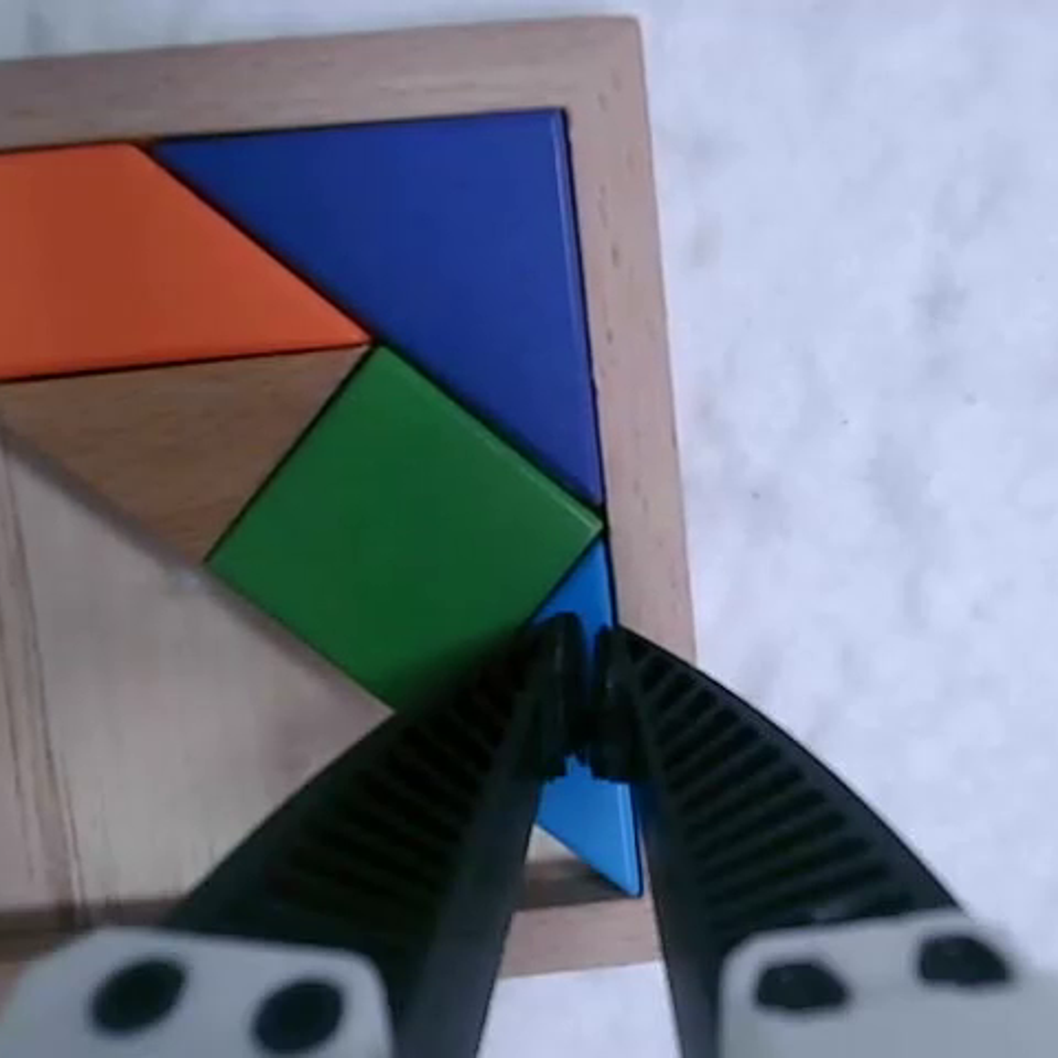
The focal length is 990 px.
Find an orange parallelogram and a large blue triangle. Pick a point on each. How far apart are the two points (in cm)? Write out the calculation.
Orange parallelogram: at (91, 254), depth ≈ 11.8 cm
Large blue triangle: at (439, 245), depth ≈ 12.5 cm
Offset in the image plane ≈ 4.0 cm
Depth offset = 12.5 − 11.8 = 0.7 cm
Total distance = √(offset in the image plane² + depth offset²) = √(4.0² + 0.7²) = 4.1 cm
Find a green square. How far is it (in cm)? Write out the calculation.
Position in the image: (406, 543)
Edges: (320, 651), (492, 434)
Size in the image = √((492 − 320)² + (651 − 434)²) = 277 px
Real size ≈ 3.7 cm
Depth = focal length × real size ÷ size in the image = 990 × 3.7 ÷ 277 = 13.2 cm
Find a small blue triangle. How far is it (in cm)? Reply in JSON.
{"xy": [598, 803], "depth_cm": 13.6}
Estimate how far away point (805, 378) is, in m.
0.139
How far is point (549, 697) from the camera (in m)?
0.117
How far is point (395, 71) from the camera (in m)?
0.125
